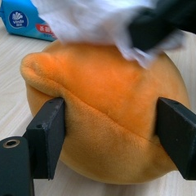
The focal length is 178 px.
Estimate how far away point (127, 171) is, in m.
0.09
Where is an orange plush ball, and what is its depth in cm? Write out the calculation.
Location: (106, 101)
Edges: (96, 180), (109, 46)
Size in the image = √((109 − 96)² + (180 − 46)²) = 135 px
Physical size ≈ 7.2 cm
Depth = focal length × physical size / size in the image = 178 × 7.2 / 135 = 9.5 cm
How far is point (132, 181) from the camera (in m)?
0.09
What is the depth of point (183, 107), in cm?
8.4
